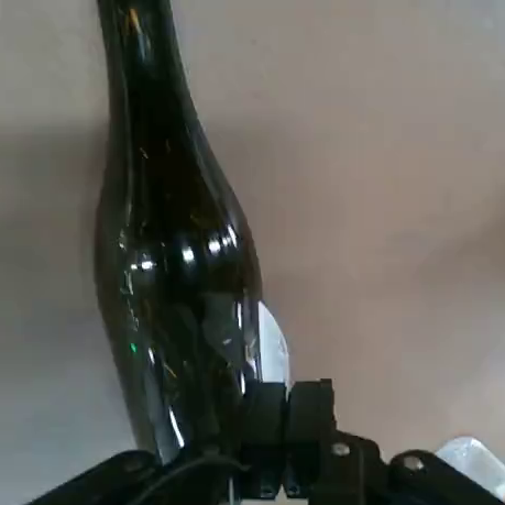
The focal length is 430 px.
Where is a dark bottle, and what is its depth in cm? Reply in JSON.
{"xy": [177, 272], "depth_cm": 20.3}
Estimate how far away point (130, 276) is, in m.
0.202
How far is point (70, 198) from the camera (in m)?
0.230
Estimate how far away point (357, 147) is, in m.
0.296
